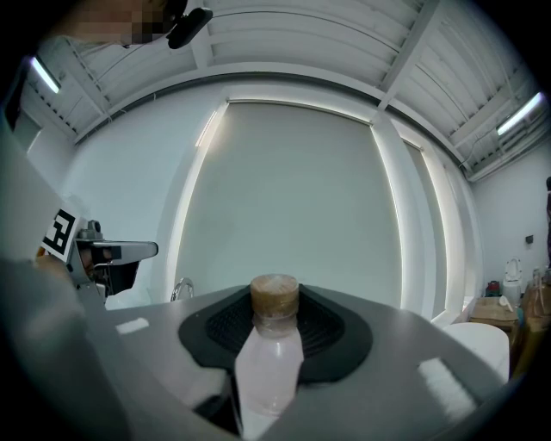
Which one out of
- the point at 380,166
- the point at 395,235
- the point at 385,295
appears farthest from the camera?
the point at 380,166

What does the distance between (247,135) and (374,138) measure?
1300 millimetres

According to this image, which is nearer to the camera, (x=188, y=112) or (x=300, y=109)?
(x=188, y=112)

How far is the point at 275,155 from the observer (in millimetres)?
855

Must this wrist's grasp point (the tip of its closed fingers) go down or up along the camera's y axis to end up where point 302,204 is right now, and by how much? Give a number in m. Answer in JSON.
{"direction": "up", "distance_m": 0.142}

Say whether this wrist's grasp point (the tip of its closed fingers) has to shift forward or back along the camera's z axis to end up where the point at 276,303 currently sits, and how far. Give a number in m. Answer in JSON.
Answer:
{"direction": "back", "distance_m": 0.021}

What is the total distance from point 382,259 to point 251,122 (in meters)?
1.450

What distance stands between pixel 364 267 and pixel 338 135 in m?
1.093

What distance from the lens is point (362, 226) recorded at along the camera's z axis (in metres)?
0.772

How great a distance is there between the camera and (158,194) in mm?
582

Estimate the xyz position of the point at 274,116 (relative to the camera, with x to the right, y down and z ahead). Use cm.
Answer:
(-1.9, -91.1, 98.0)

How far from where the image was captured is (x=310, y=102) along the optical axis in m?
1.002

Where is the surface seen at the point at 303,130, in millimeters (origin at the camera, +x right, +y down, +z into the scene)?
(227, -745, 956)

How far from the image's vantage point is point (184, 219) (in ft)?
2.217

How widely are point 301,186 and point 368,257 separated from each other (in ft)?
2.073

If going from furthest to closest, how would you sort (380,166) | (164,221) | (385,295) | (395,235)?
(380,166)
(395,235)
(385,295)
(164,221)

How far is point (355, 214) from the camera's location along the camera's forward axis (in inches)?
31.07

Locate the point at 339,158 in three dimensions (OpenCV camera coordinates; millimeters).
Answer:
(494, -472, 906)

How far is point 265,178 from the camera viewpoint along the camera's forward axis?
0.797 meters

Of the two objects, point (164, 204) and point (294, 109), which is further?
point (294, 109)

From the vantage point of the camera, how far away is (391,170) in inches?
35.94

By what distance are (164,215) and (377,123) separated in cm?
201.6

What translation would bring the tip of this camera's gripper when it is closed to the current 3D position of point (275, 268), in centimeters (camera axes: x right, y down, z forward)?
(0.5, 20.3, 54.8)

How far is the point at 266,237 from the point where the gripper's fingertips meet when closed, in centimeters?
59.4

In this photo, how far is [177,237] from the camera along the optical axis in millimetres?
631

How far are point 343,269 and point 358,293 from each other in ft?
0.641

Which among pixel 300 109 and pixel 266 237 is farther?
pixel 300 109
